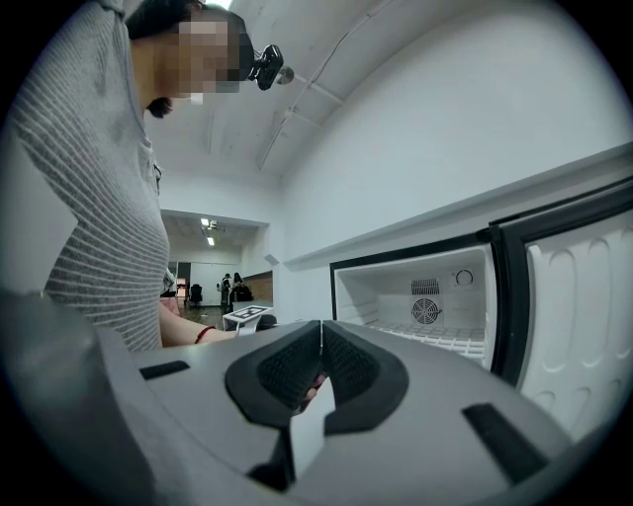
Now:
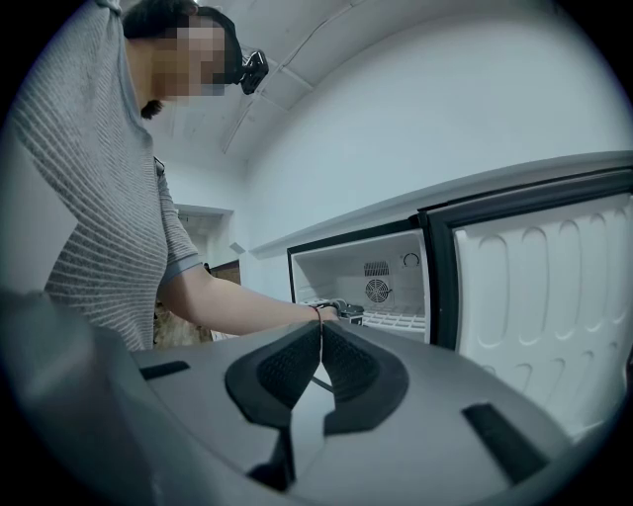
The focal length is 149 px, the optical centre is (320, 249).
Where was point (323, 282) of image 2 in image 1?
[367, 300]
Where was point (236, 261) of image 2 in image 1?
[270, 272]
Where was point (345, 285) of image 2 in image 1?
[389, 303]
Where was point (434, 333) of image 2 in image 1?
[500, 360]
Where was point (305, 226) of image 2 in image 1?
[341, 240]
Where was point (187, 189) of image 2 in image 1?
[225, 202]
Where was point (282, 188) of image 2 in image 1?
[317, 201]
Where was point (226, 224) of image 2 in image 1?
[261, 236]
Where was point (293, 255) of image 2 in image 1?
[336, 271]
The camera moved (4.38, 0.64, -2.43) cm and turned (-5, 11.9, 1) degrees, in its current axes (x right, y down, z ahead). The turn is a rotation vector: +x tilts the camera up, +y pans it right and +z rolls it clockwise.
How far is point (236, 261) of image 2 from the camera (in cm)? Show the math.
In image 1: (270, 272)
Lens distortion: small
With the camera's turn undone = (270, 272) rotated by (5, -11.9, -1) degrees = (234, 262)
Parallax in x = 234 − 236 = -2 px, too small to triangulate
Depth by eye ≈ 275.7 cm
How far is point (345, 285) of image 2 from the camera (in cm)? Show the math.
In image 1: (389, 303)
Lens distortion: small
With the camera's turn undone = (389, 303) rotated by (5, -11.9, -1) degrees = (354, 285)
Parallax in x = 354 − 345 = 9 px, too small to triangulate
Depth by eye ≈ 57.9 cm
